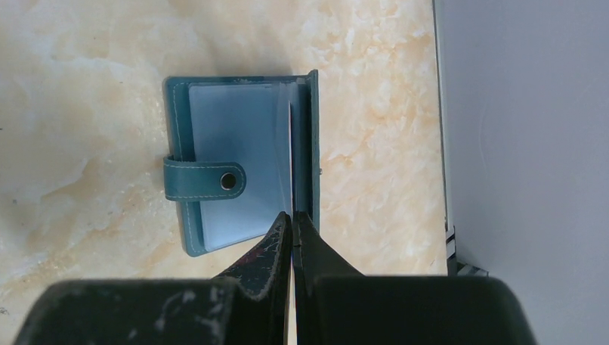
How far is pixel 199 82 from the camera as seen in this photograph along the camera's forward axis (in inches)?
7.08

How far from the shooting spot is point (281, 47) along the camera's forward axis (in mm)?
207

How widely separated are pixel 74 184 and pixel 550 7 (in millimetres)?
364

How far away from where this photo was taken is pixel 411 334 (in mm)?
30

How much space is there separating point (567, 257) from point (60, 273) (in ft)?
1.466

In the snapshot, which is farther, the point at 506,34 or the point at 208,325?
the point at 506,34

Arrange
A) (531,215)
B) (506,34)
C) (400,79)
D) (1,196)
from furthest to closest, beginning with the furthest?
(531,215) > (506,34) > (400,79) > (1,196)

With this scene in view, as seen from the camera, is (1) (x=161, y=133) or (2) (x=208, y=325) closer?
(2) (x=208, y=325)

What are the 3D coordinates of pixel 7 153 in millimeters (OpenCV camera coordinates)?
(-130, -8, 141)

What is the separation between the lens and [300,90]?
0.186 metres

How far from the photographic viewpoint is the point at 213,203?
0.636 feet

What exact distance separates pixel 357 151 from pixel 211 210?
127 millimetres

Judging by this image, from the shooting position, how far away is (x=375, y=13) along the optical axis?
0.246 metres

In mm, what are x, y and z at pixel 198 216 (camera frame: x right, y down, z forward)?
(-63, 26, 192)

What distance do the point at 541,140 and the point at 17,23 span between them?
0.398m

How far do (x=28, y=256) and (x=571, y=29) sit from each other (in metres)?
0.398

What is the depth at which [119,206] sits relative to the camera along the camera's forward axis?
17.1 cm

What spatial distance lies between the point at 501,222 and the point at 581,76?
0.608ft

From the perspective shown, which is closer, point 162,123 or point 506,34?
point 162,123

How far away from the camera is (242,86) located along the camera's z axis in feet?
0.618

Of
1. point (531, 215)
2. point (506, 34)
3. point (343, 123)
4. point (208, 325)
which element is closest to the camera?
point (208, 325)

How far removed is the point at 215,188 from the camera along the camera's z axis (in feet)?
0.586

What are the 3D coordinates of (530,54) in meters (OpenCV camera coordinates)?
(0.204, -0.107, 0.293)
